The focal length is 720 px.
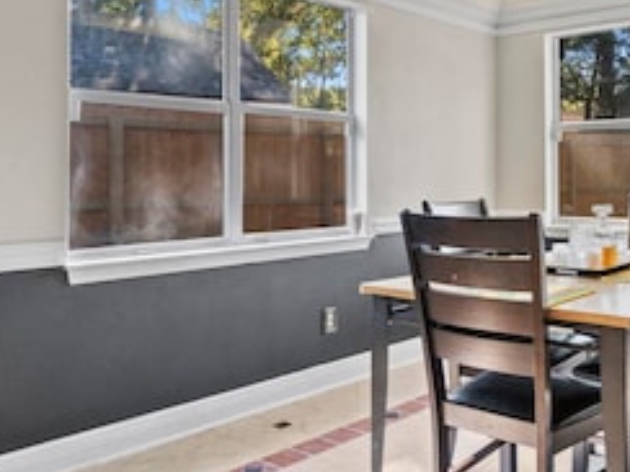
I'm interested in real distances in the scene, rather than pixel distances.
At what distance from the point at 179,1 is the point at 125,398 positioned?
178cm

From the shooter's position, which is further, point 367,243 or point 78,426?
point 367,243

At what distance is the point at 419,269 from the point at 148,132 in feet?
5.88

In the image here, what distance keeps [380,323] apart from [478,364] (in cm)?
42

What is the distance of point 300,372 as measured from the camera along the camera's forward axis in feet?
12.8

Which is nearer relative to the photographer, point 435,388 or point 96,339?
point 435,388

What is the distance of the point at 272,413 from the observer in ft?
12.0

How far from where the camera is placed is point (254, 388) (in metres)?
3.71

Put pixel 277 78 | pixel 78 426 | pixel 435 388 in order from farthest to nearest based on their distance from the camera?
pixel 277 78
pixel 78 426
pixel 435 388

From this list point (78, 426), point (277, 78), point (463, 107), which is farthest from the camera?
point (463, 107)

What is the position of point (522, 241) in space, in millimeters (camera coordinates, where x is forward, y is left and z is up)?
(1758, -531, -14)

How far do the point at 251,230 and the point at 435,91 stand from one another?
5.18ft

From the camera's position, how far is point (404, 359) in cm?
443

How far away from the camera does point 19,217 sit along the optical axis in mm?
3013

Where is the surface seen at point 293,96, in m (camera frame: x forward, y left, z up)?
(3.94, 0.09, 0.76)

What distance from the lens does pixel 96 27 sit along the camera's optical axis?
3231mm

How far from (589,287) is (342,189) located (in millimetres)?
2242

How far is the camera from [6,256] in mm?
2983

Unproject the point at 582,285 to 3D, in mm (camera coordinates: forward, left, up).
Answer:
(2167, -850, -158)

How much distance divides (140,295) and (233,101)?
1028 millimetres

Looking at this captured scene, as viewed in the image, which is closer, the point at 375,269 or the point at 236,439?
the point at 236,439

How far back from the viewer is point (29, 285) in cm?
306

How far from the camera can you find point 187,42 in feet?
11.6
